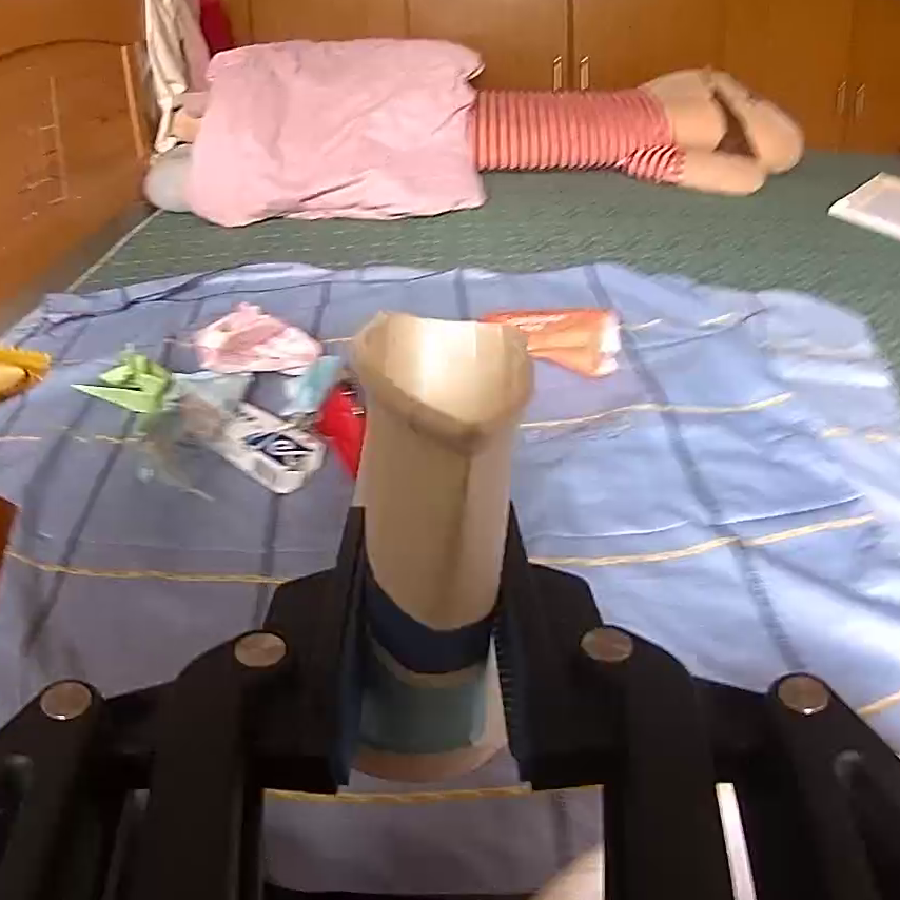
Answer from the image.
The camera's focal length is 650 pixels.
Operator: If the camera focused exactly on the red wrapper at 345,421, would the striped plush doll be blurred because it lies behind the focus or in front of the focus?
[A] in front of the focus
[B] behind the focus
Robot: [B] behind the focus
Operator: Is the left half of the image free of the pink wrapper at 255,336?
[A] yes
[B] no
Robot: [B] no
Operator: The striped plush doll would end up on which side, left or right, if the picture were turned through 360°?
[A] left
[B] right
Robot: [B] right
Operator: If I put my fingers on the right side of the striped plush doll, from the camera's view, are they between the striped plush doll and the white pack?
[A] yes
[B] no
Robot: [B] no
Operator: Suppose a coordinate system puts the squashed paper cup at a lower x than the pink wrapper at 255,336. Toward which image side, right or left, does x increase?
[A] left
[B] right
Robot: [A] left
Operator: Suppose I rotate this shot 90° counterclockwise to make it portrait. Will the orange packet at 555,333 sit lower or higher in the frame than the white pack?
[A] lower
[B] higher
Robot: [B] higher
